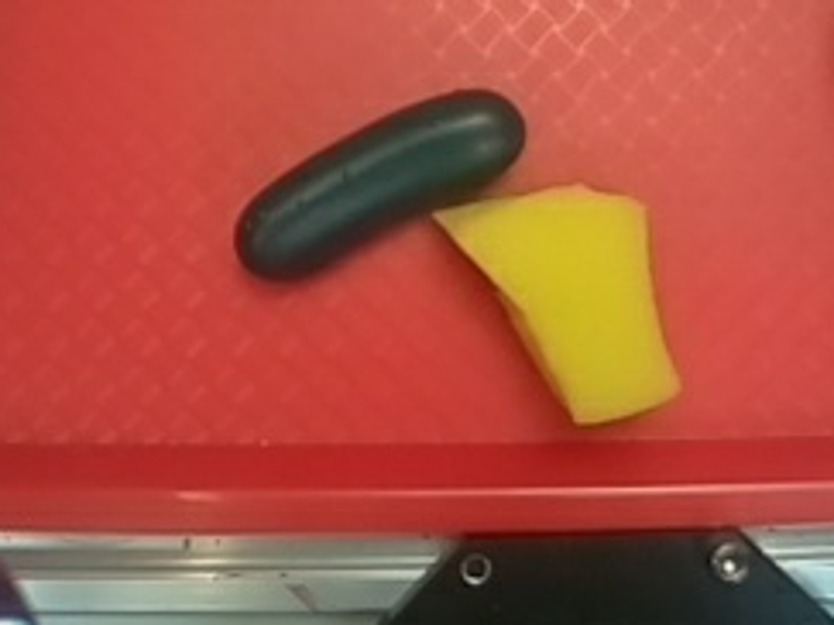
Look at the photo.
### Would a ruler show the pickle at column 379, row 187 as wider than 4 cm?
Nope.

### Let me know the depth of the sponge at column 574, row 297. (in centimetres)
24

### longest dimension the pickle at column 379, row 187
(in centimetres)
7

### From this vantage point, how far off is the pickle at column 379, row 187? (in centimetres)
26

